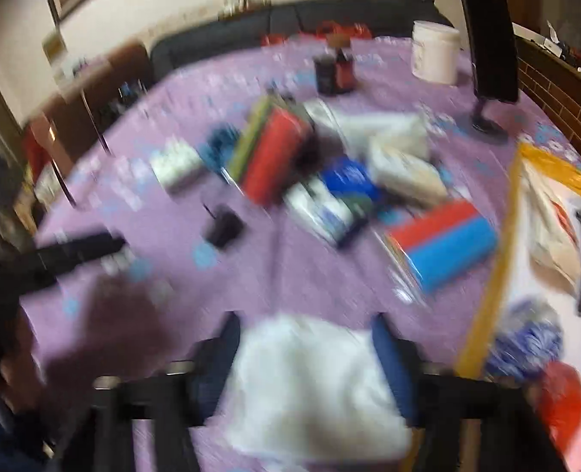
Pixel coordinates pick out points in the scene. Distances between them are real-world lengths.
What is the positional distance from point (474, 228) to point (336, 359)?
0.457ft

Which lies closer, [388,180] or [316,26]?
[388,180]

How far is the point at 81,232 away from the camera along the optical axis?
276 mm

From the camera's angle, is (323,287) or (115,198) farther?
(115,198)

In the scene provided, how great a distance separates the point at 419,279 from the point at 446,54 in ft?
1.279

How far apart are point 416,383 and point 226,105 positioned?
440 millimetres

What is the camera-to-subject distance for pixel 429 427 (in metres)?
0.048

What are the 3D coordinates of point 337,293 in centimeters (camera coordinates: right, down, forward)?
(3.2, 3.9, 17.6)

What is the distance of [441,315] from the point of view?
5.95 inches

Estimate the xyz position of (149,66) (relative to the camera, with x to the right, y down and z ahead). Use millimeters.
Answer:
(-990, -1183, 1354)

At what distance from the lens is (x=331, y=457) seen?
0.356ft

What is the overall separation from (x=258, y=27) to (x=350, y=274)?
1.509m

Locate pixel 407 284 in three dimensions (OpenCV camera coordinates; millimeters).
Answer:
(81, 34, 169)

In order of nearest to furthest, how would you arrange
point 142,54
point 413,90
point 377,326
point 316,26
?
point 377,326 < point 413,90 < point 316,26 < point 142,54

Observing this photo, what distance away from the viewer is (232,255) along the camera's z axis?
0.210m

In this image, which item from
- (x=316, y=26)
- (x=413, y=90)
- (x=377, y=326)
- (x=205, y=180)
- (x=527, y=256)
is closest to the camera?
(x=377, y=326)

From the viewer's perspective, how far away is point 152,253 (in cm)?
22.8

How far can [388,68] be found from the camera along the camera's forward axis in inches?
15.56

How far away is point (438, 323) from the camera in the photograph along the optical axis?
148 mm

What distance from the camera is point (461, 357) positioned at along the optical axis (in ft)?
0.423

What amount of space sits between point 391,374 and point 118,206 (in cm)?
34.3

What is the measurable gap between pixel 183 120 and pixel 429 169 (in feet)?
1.247

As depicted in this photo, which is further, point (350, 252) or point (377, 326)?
point (350, 252)
